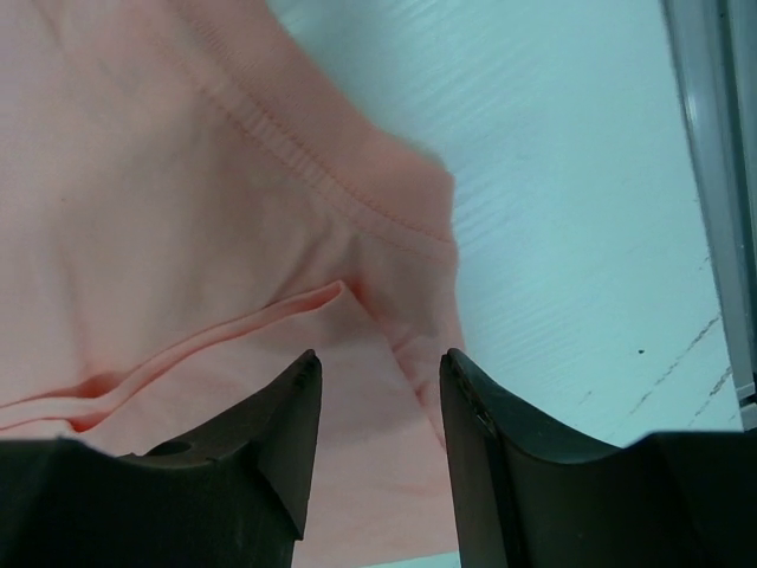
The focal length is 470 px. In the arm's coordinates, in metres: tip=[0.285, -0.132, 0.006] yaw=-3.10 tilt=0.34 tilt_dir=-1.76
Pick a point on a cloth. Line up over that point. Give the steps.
Cloth: at (208, 221)
Going straight down, the gripper lands at: (373, 324)
Error right in the image ≈ -0.050 m
Error up in the image ≈ 0.040 m
Image right, in the arm's axes = (cos(yaw), sin(yaw)) = (cos(-3.10), sin(-3.10)) = (-0.999, -0.042)
Image up, in the arm's axes = (-sin(yaw), cos(yaw)) = (0.042, -0.999)
Move = error right × image right + error up × image up = -0.050 × (-0.999, -0.042) + 0.040 × (0.042, -0.999) = (0.052, -0.038) m
Target = tip + move = (0.285, -0.132) + (0.052, -0.038) = (0.337, -0.170) m
Length of the move = √(0.052² + (-0.038)²) = 0.064 m
Lined up before the move (within 0.02 m)? 0.064 ≥ 0.02, so no
